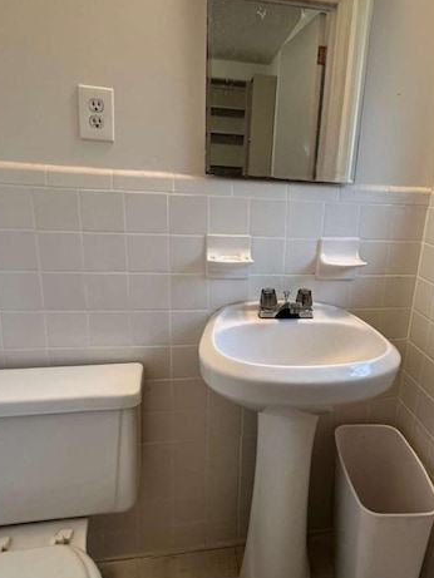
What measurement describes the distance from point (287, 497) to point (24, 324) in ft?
2.72

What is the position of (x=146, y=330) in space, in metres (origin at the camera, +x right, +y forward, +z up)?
(-0.18, 1.23, -0.11)

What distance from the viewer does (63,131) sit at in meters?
1.08

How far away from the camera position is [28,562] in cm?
99

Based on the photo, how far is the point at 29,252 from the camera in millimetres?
1152

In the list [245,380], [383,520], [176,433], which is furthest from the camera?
[176,433]

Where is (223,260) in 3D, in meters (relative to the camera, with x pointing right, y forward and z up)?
(0.03, 1.14, 0.08)

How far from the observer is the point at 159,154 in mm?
1110

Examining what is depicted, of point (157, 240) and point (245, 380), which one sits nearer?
point (245, 380)

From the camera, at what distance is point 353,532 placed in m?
1.10

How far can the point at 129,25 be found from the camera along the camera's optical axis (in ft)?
3.39

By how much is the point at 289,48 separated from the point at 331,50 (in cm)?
11

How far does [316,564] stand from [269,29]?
62.8 inches

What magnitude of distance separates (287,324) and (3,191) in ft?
2.50

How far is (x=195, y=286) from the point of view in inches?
47.3

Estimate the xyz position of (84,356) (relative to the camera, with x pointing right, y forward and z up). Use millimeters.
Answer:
(-347, 1246, -185)

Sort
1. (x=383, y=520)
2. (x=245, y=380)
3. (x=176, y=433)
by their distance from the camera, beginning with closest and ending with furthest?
(x=245, y=380), (x=383, y=520), (x=176, y=433)

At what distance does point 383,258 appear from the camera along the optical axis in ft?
4.02

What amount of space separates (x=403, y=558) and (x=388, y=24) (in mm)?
1391

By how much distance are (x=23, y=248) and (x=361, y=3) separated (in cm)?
104

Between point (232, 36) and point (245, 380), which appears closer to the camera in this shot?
point (245, 380)

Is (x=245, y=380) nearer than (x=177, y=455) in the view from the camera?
Yes

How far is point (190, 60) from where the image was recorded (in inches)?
41.5
